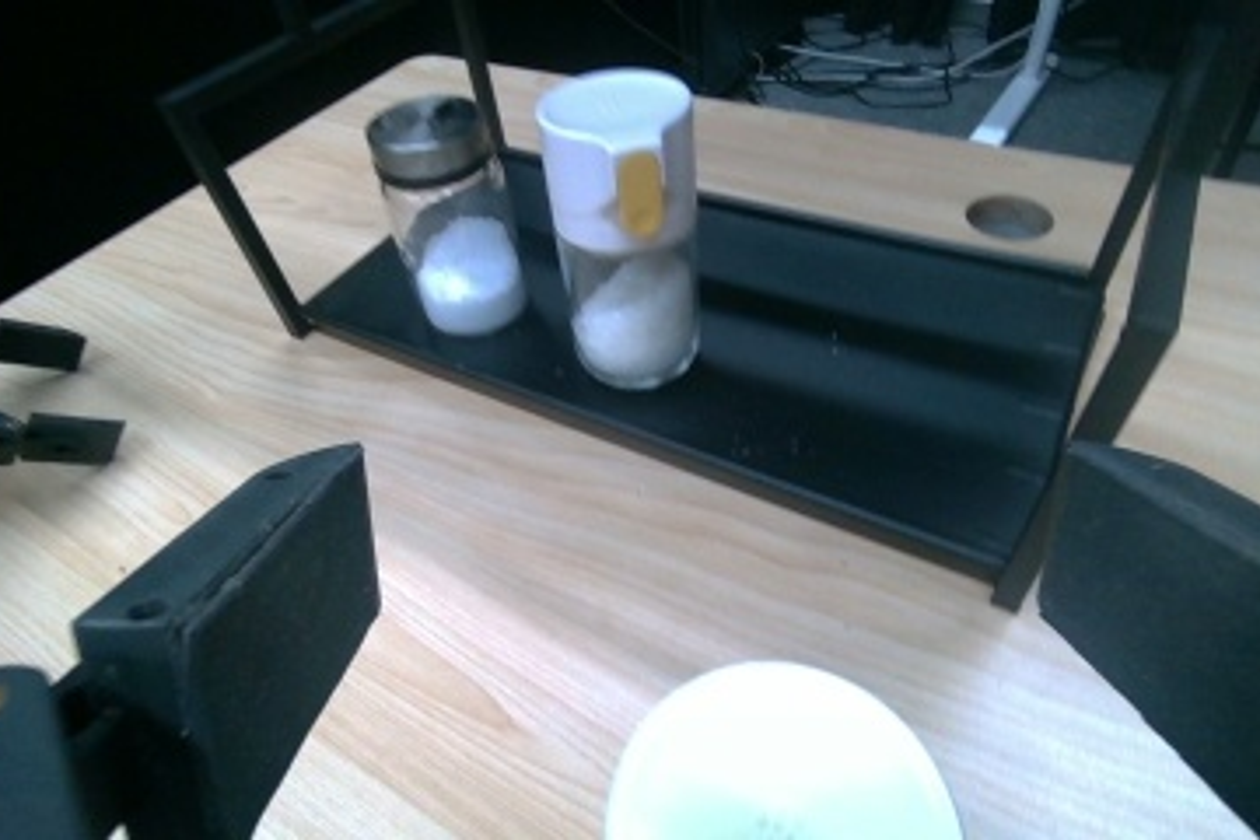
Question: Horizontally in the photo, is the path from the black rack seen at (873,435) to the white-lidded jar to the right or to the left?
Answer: left

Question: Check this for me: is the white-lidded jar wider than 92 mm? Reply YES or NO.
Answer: NO

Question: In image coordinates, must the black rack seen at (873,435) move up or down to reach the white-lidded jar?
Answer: up

